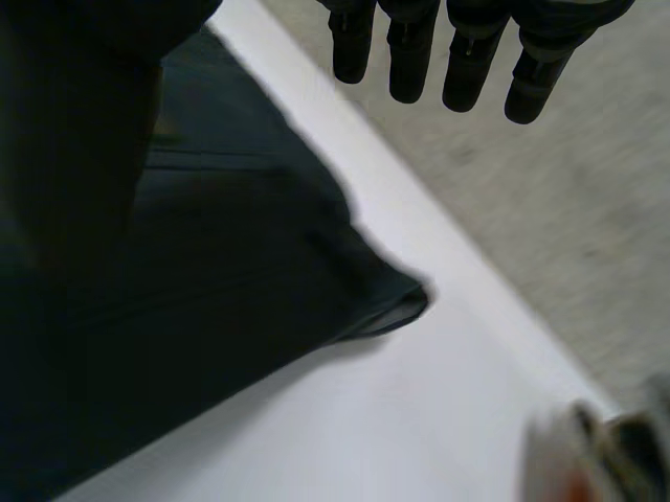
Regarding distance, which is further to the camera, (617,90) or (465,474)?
(617,90)

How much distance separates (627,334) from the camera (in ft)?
1.682

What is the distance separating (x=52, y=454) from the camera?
11.5 centimetres

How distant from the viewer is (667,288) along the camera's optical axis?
483 mm

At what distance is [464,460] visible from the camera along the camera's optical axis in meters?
0.248

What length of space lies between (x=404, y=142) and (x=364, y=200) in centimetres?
22.9

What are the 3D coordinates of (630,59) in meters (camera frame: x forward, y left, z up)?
(0.454, -0.333, 0.210)

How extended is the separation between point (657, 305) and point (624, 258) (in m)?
0.067

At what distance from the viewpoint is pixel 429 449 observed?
235mm

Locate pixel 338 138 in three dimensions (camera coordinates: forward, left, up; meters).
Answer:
(0.473, -0.008, 0.125)

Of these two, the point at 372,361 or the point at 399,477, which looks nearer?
the point at 399,477

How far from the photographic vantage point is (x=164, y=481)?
0.452 ft

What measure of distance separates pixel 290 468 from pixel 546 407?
12.17 inches

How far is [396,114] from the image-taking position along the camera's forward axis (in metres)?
0.591

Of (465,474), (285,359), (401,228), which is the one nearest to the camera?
(285,359)

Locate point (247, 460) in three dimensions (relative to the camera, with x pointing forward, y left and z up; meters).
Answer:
(0.161, 0.033, -0.084)

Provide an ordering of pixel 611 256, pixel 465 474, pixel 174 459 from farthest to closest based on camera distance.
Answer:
pixel 611 256
pixel 465 474
pixel 174 459

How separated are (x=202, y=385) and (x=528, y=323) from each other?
18.36 inches

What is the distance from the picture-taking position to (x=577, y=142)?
0.495 metres

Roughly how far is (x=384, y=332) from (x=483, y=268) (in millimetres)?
312

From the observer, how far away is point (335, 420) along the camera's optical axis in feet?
0.665

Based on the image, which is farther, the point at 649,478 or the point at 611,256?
the point at 611,256

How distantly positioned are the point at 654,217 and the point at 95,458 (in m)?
0.577
